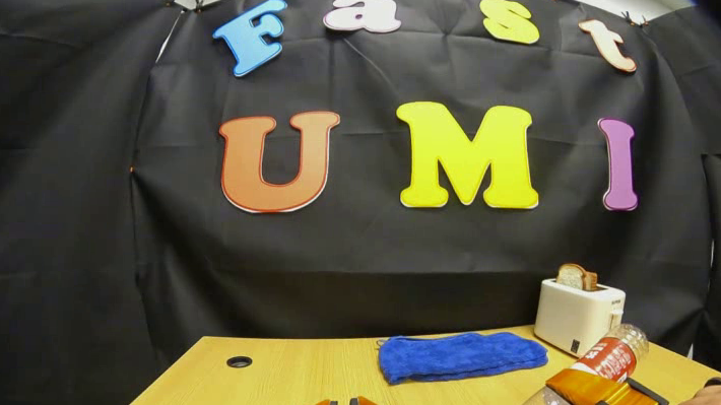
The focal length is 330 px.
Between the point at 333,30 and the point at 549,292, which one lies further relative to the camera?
the point at 333,30

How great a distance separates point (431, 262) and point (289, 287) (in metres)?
0.325

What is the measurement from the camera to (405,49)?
0.809 metres

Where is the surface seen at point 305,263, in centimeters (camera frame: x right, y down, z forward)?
(-12.3, 15.1, 69.8)

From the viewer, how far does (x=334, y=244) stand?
70.8cm

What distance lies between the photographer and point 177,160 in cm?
75.2

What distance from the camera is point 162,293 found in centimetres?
70.2

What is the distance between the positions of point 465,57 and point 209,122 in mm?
715

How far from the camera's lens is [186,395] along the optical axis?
14.67 inches

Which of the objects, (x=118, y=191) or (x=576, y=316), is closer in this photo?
(x=576, y=316)

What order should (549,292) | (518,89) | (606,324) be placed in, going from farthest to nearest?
(518,89) → (549,292) → (606,324)

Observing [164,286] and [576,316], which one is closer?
[576,316]

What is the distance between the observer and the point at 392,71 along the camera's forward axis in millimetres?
800

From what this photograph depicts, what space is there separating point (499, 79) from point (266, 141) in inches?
25.13

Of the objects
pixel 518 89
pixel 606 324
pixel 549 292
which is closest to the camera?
pixel 606 324

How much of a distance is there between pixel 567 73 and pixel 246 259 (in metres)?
1.069

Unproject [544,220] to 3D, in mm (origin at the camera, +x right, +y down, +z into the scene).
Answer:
(443, 28, 695)

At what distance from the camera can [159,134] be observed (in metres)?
0.761

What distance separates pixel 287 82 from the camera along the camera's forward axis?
32.25 inches

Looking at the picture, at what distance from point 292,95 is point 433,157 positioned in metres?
0.402

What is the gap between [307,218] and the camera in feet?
2.379

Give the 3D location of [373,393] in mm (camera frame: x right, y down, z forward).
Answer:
(24, 338, 429)

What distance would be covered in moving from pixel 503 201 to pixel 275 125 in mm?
588
